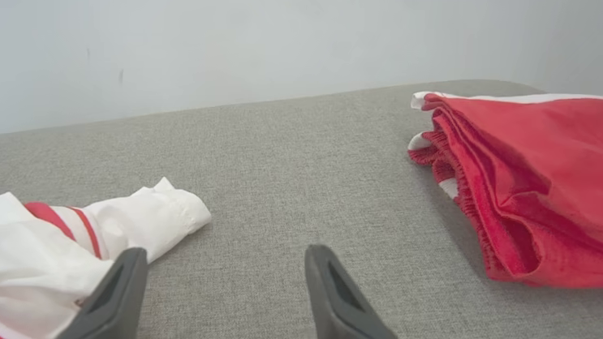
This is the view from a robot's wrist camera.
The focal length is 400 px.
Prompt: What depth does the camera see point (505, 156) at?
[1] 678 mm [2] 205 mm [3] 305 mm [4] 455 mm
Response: 2

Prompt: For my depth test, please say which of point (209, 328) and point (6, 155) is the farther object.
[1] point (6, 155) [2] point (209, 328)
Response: 1

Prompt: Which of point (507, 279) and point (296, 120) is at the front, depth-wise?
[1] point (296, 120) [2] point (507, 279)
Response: 2

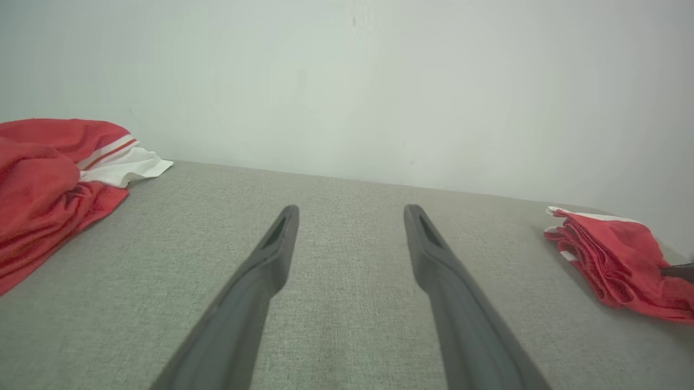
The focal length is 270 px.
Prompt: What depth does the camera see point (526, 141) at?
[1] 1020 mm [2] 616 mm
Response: 2

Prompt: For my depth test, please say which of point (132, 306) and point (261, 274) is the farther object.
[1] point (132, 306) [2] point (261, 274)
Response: 1

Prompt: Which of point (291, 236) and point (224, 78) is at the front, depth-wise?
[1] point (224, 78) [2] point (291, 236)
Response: 2

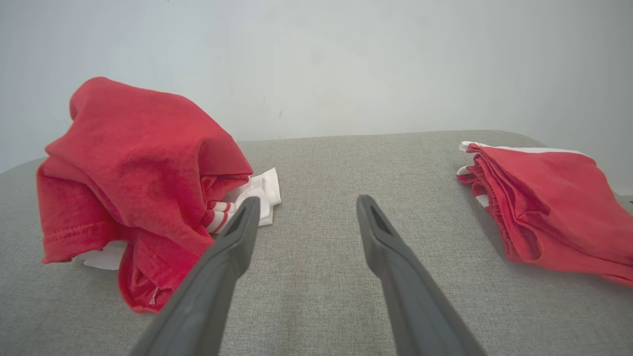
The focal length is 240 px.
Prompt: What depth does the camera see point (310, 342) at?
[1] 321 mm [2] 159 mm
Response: 2

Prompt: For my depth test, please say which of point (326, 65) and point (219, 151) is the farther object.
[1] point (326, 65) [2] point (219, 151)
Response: 1

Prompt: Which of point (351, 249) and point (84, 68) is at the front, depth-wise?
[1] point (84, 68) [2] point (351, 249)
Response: 2

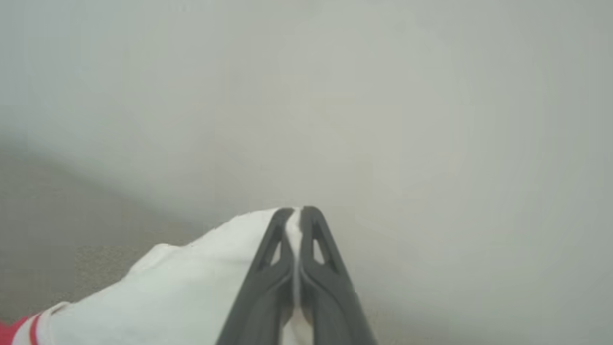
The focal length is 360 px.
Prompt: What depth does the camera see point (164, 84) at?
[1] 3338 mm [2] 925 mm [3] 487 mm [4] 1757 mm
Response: 3

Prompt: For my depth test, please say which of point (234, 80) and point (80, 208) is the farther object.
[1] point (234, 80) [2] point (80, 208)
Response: 1

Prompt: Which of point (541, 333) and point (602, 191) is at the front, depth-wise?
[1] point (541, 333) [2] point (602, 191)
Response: 2

